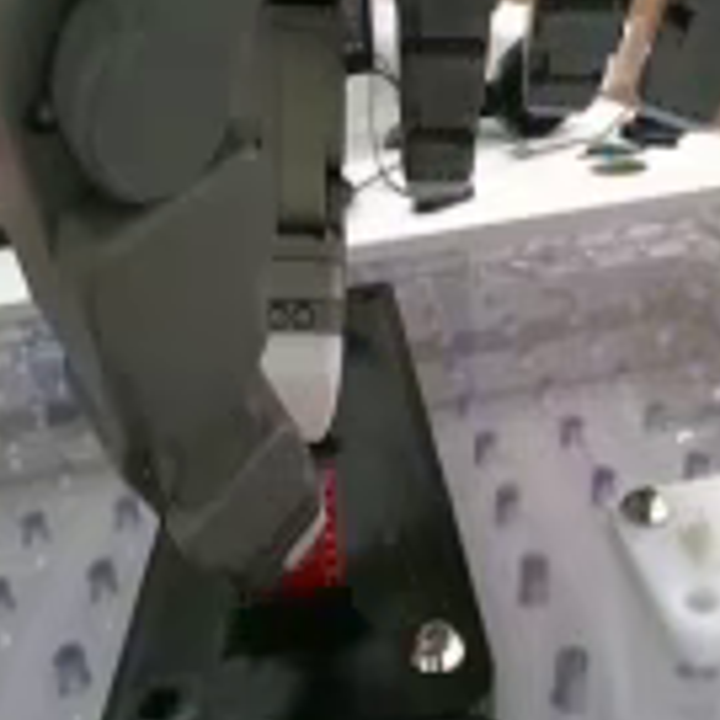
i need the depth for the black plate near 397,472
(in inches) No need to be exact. 7
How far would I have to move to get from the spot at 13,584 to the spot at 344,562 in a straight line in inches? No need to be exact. 3
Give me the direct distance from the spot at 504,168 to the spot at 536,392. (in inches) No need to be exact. 24
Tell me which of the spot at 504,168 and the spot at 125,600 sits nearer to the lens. spot at 125,600
